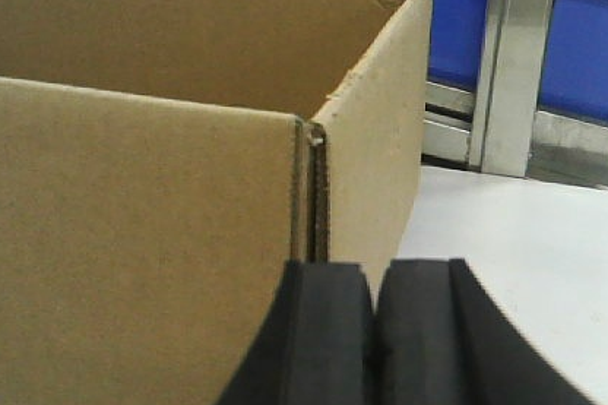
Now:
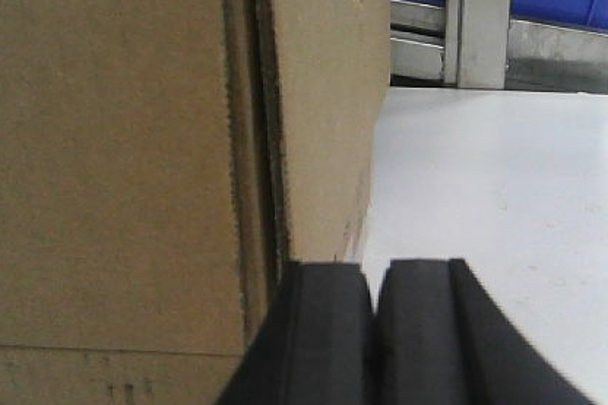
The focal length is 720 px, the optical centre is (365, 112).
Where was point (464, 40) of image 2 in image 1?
[490, 128]
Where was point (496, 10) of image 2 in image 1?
[522, 104]
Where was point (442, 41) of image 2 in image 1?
[469, 126]
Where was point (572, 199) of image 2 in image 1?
[579, 306]
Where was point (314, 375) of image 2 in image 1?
on the gripper
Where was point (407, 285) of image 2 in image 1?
on the gripper
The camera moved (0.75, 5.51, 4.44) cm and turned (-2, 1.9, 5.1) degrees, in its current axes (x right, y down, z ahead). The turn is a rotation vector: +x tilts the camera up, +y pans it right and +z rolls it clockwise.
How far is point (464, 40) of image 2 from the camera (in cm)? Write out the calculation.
Match in image 1: (490, 128)
Lens distortion: small
Corrected for the turn = (490, 128) rotated by (2, -1.9, -5.1) degrees = (465, 93)
Disparity in y = 93 - 40 = 53 px
Pixels from centre = 93 - 112 = -19 px
Depth = (focal length * move down - pixels from centre * move ahead) / disparity = (720 * 5.51 - (-19) * 4.44) / 53 = (3967.2 - (-84.36)) / 53 = 4051.56 / 53 = 76.4 cm
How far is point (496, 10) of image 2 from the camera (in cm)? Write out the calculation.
Match in image 1: (522, 104)
Lens distortion: small
Corrected for the turn = (522, 104) rotated by (2, -1.9, -5.1) degrees = (495, 66)
Disparity in y = 66 - 10 = 56 px
Pixels from centre = 66 - 112 = -46 px
Depth = (focal length * move down - pixels from centre * move ahead) / disparity = (720 * 5.51 - (-46) * 4.44) / 56 = (3967.2 - (-204.24)) / 56 = 4171.44 / 56 = 74.5 cm
